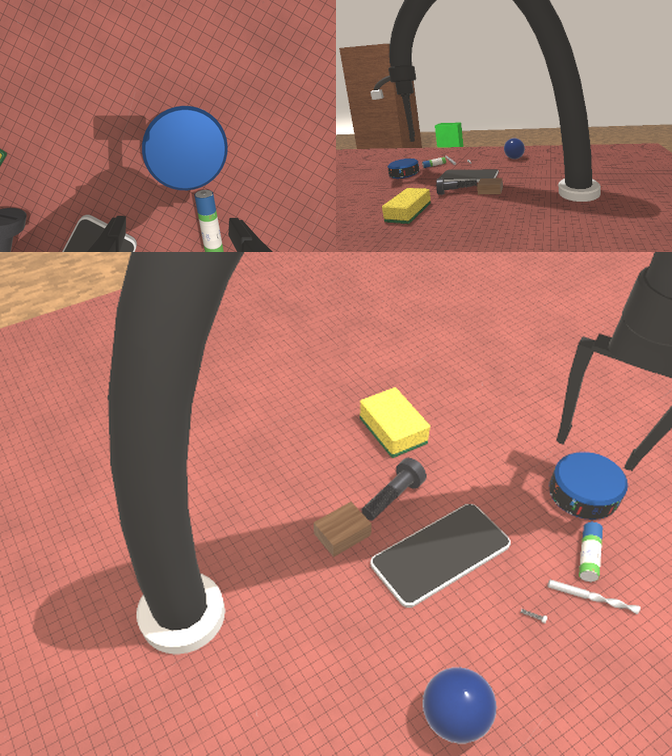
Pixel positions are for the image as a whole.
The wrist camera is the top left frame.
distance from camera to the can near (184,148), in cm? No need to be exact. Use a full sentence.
From the lens, the can near (184,148) is about 19 cm away.

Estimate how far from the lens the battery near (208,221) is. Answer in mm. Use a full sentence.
The camera is separated from the battery near (208,221) by 210 mm.

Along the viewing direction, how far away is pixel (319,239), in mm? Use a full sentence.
Pixel (319,239) appears at a camera distance of 232 mm.

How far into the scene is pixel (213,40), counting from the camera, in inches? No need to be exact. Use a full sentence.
Pixel (213,40) appears at a camera distance of 8 in.

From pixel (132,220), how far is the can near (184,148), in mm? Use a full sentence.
The distance from pixel (132,220) to the can near (184,148) is 116 mm.

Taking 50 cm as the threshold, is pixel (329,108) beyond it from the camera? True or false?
false

